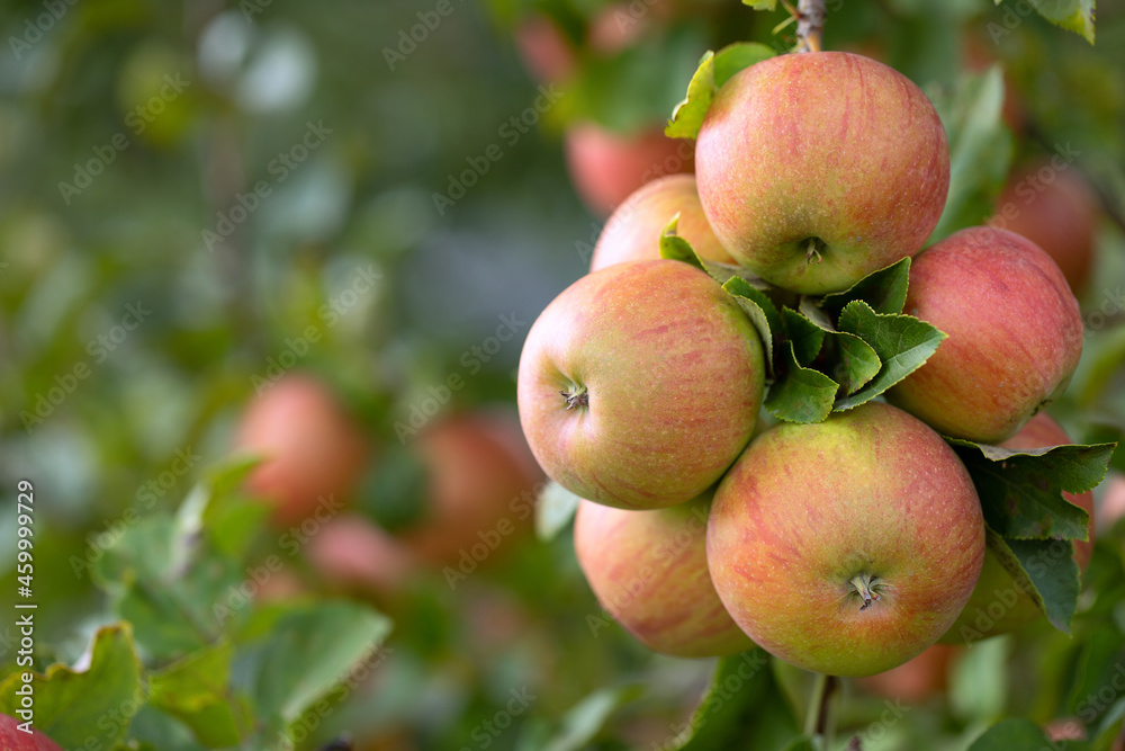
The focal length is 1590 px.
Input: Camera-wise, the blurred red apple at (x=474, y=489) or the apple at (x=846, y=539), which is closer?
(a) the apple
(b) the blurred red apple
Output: a
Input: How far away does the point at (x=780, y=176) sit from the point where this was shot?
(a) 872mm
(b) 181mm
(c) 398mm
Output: c
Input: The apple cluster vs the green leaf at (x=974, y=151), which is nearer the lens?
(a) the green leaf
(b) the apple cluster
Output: b
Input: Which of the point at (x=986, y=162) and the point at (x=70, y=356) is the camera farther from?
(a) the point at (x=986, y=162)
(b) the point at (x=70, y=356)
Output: b
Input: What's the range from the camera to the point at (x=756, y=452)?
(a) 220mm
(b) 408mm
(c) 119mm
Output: b
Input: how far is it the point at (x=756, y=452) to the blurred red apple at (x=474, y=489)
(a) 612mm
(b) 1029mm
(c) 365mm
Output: c
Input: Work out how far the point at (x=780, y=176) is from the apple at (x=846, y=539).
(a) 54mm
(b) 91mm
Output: b
